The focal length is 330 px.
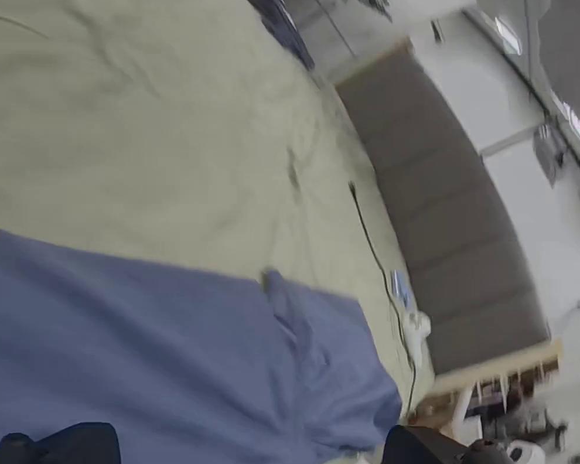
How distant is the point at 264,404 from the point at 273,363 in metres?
0.04

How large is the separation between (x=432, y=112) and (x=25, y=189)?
1.15 m

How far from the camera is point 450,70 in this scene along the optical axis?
6.94 meters

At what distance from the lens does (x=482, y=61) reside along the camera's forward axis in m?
6.54

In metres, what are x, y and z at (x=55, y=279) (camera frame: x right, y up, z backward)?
(-0.116, -0.020, -0.136)

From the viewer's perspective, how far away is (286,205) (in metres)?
0.41

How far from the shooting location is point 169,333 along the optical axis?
177 mm

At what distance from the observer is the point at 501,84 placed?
20.277 feet

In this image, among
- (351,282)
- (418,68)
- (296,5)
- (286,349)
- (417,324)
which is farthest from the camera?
(296,5)

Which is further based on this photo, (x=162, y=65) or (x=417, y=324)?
(x=417, y=324)

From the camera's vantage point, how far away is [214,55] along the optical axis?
17.20 inches

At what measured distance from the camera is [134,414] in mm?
143

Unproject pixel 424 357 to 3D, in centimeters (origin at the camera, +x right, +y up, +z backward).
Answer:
(35.2, -31.0, -77.2)

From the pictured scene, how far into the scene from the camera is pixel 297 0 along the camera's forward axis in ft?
11.08

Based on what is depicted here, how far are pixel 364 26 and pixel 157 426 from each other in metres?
3.35

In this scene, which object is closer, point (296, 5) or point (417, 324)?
point (417, 324)

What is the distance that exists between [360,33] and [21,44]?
10.387 ft

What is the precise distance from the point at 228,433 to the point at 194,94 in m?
0.33

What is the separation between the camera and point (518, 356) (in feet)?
2.40

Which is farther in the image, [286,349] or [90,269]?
[286,349]

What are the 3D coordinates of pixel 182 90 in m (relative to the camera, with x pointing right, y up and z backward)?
(-0.108, 0.152, -0.322)

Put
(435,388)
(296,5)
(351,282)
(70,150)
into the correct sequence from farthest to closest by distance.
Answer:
(296,5), (435,388), (351,282), (70,150)

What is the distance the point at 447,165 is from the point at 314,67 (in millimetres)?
555
